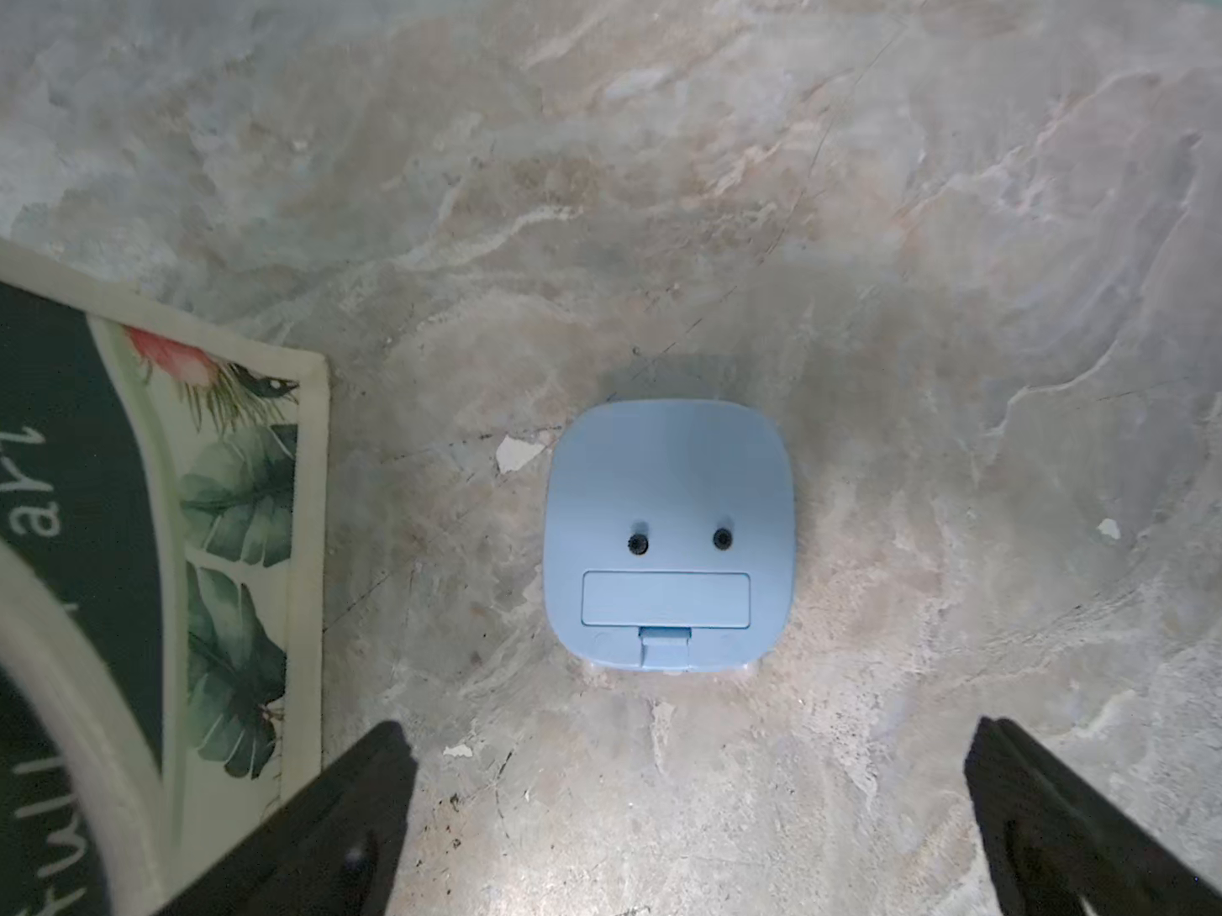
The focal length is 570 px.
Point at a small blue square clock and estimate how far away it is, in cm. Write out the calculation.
Position in the image: (669, 518)
Endpoints: (545, 535), (795, 535)
Apparent span = 795 - 545 = 250 px
Physical span ~ 9.0 cm
Distance = focal length * physical span / apparent span = 570 * 9.0 / 250 = 20.5 cm
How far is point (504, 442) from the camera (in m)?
0.248
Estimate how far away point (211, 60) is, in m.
0.297
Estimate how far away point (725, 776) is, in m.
0.219
